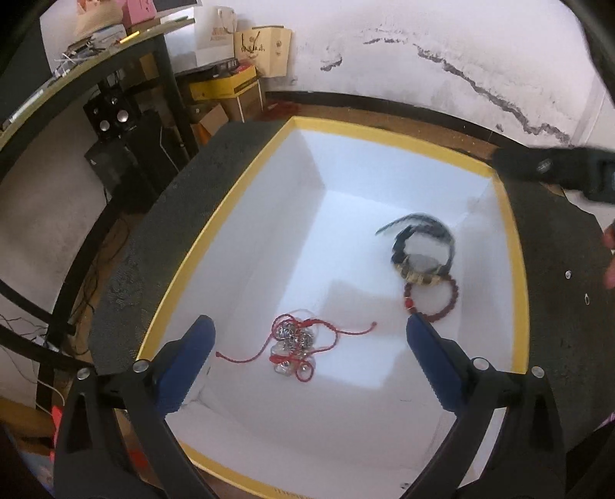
1. Please give distance of the spot at [150, 233] from the black-strapped wristwatch at [421, 251]. Answer in a sentence.
The black-strapped wristwatch at [421, 251] lies at a distance from the spot at [150, 233] of about 37.3 centimetres.
2. Depth of the dark mat at [138, 265] from the viewer? Answer in a sentence.
The range from the camera to the dark mat at [138, 265] is 26.8 centimetres.
3. Estimate the real-world distance between the dark mat at [138, 265] and the spot at [364, 323]. Answer in a sentence.
Measured in 3D, the distance from the dark mat at [138, 265] to the spot at [364, 323] is 30.0 centimetres.
4. How far away from the viewer does the black-strapped wristwatch at [421, 251] sit? Answer in a sentence.
Measured from the camera, the black-strapped wristwatch at [421, 251] is 25.7 centimetres away.
5. What's the depth to the spot at [290, 391]? Answer in a sentence.
The spot at [290, 391] is at a depth of 18.7 centimetres.
